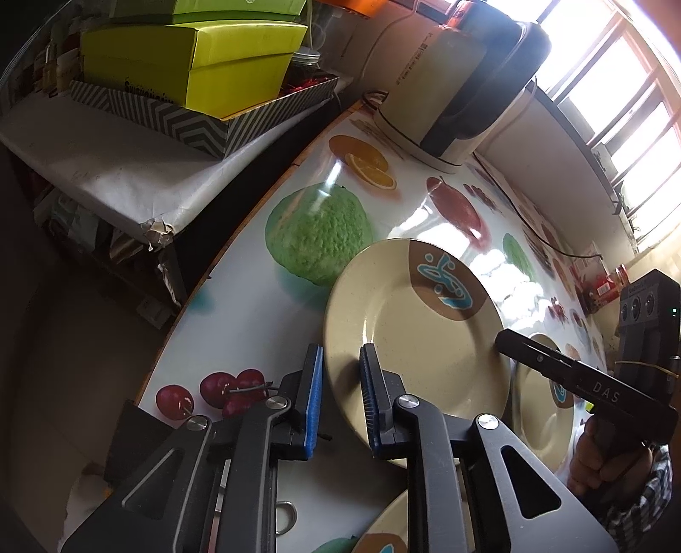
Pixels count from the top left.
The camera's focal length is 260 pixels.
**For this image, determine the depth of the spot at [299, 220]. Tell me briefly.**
The camera is separated from the spot at [299, 220] by 167 mm.

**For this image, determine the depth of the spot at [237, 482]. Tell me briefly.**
The camera is separated from the spot at [237, 482] by 44 mm.

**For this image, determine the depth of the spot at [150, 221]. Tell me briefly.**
The camera is separated from the spot at [150, 221] by 128 mm.

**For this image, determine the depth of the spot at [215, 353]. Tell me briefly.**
The camera is separated from the spot at [215, 353] by 114 mm.

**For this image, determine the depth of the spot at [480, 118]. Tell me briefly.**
The camera is separated from the spot at [480, 118] by 178 mm.

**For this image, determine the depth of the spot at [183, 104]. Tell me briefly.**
The camera is separated from the spot at [183, 104] by 136 mm.

